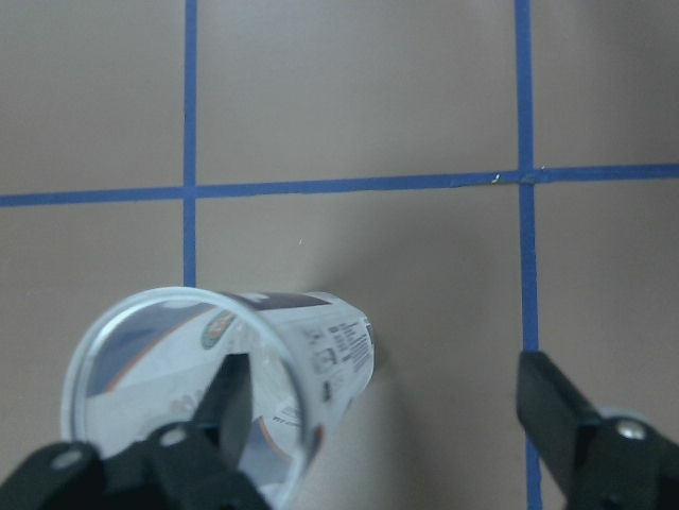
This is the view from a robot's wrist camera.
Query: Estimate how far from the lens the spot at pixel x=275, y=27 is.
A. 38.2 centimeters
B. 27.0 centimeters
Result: A
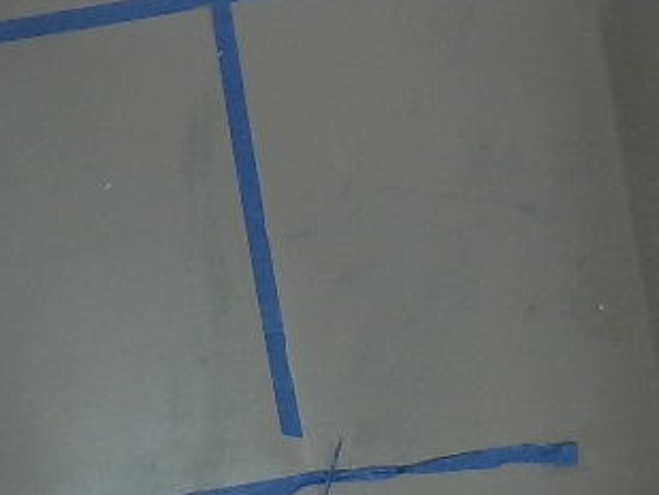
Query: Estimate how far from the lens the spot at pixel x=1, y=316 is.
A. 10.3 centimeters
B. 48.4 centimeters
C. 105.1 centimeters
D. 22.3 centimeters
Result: B
